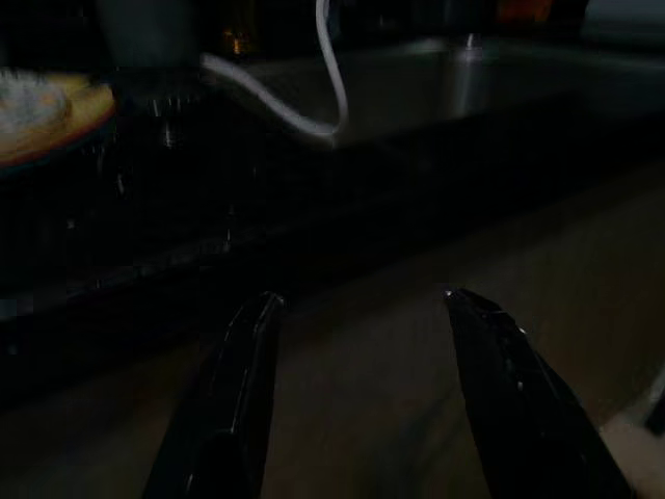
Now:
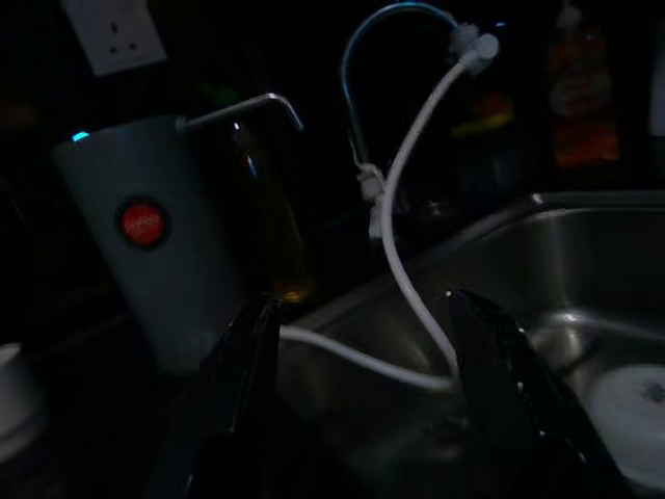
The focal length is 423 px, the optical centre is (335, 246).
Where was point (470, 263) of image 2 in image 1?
[394, 72]
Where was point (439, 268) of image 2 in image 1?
[366, 66]
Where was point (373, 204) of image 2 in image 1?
out of view
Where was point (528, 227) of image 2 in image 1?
[452, 59]
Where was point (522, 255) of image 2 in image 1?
[439, 82]
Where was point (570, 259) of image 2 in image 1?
[476, 96]
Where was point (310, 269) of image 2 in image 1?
[257, 30]
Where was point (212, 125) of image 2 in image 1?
out of view
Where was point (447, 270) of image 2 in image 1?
[373, 71]
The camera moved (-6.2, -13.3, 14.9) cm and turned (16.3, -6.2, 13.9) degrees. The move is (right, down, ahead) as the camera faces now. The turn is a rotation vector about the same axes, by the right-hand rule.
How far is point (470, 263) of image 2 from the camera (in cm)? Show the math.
Match in image 1: (394, 72)
Lens distortion: small
With the camera's turn undone = (394, 72) rotated by (-16.3, 6.2, -13.9) degrees = (408, 185)
Shift in y = 185 - 263 = -78 px
Pixels from centre = 185 - 246 = -61 px
Depth = (focal length * move down - pixels from centre * move ahead) / shift = (423 * (-13.3) - (-61) * 14.9) / (-78) = (-5625.9 - (-908.9)) / (-78) = -4717 / (-78) = 60.5 cm
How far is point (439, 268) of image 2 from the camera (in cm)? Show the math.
Match in image 1: (366, 66)
Lens distortion: small
With the camera's turn undone = (366, 66) rotated by (-16.3, 6.2, -13.9) degrees = (381, 187)
Shift in y = 187 - 268 = -81 px
Pixels from centre = 187 - 246 = -59 px
Depth = (focal length * move down - pixels from centre * move ahead) / shift = (423 * (-13.3) - (-59) * 14.9) / (-81) = (-5625.9 - (-879.1)) / (-81) = -4746.8 / (-81) = 58.6 cm
